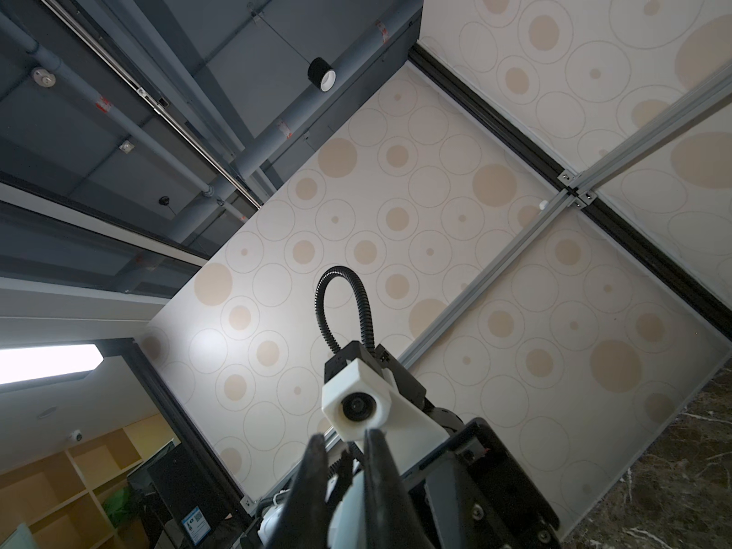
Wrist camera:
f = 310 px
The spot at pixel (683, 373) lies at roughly 698 millimeters from the camera.
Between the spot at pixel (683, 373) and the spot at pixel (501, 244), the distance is 448 millimeters.
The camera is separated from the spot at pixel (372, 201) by 786 millimeters.
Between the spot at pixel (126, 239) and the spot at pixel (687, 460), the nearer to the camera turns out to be the spot at pixel (687, 460).
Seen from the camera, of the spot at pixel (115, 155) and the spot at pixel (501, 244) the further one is the spot at pixel (115, 155).
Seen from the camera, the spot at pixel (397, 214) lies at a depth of 779 millimeters.
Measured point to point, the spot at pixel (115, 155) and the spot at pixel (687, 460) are 3266 millimeters apart.
